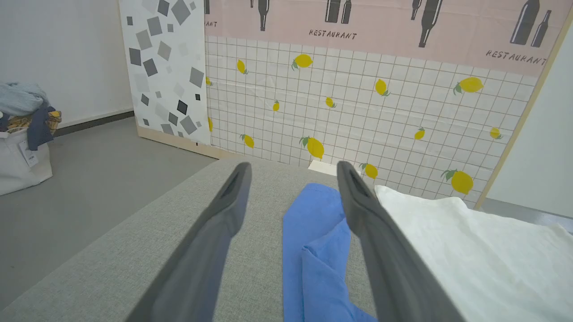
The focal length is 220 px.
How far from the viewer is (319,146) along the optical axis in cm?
101.5

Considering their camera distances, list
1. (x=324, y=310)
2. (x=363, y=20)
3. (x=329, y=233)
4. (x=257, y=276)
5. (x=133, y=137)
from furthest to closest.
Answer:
1. (x=133, y=137)
2. (x=363, y=20)
3. (x=329, y=233)
4. (x=257, y=276)
5. (x=324, y=310)

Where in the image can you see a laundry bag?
(17, 151)

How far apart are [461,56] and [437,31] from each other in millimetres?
117

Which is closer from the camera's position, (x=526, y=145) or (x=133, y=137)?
(x=526, y=145)

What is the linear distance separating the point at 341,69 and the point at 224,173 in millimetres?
648

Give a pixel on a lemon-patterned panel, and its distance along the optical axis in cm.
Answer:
[357,112], 89.6 cm

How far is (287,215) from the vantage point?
34.0 cm

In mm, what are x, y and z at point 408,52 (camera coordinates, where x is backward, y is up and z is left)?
(-762, 354, -431)

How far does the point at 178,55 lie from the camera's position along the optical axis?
1085mm

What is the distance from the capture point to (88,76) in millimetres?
1431

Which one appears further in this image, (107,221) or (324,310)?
(107,221)

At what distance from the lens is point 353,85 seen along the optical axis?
864mm

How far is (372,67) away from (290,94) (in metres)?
0.343

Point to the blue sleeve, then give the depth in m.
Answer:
[313, 241], 0.294 m

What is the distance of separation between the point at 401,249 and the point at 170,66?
4.313 ft

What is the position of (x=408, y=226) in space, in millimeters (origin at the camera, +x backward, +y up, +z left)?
(-336, -113, -190)

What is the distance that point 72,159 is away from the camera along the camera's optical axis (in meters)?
1.168

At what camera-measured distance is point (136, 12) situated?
1.066 m

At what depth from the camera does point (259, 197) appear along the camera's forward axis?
0.385 m
